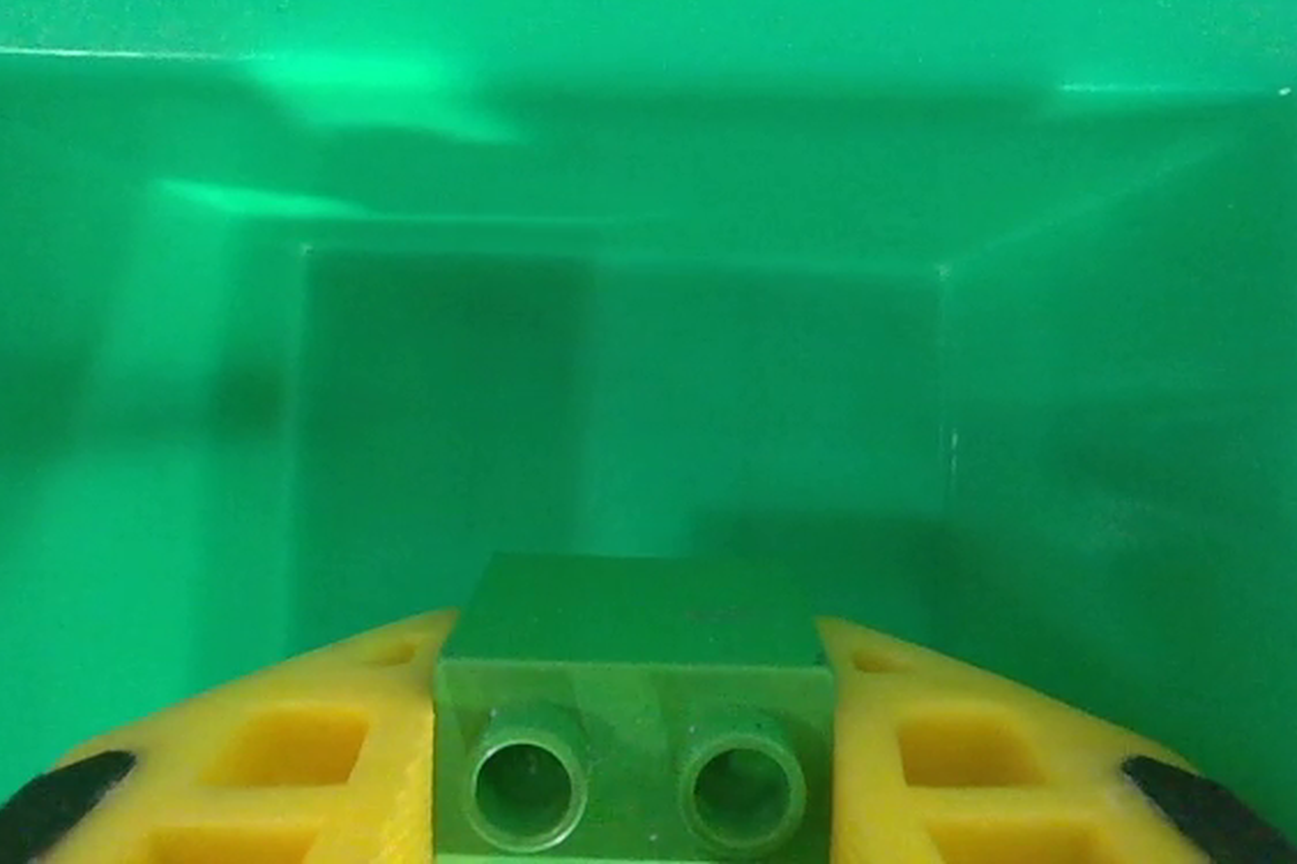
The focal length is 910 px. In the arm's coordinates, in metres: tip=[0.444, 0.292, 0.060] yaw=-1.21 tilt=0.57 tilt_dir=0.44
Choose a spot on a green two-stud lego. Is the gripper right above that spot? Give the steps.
Green two-stud lego: at (632, 715)
Spot straight below the gripper: (632, 668)
Gap right in the picture ≈ 0.001 m
Gap up in the picture ≈ 0.003 m
Picture right, in the arm's axes = (cos(yaw), sin(yaw)) = (cos(-1.21), sin(-1.21)) = (0.353, -0.936)
Picture up, in the arm's axes = (-sin(yaw), cos(yaw)) = (0.936, 0.353)
Move = gap right × picture right + gap up × picture up = 0.001 × (0.353, -0.936) + 0.003 × (0.936, 0.353) = (0.003, 0.000) m
New position = tip + move = (0.444, 0.292) + (0.003, 0.000) = (0.447, 0.292) m
Length of the move = √(0.003² + 0.000²) = 0.003 m
Lined up (within 0.02 m)? 0.003 < 0.02, so yes
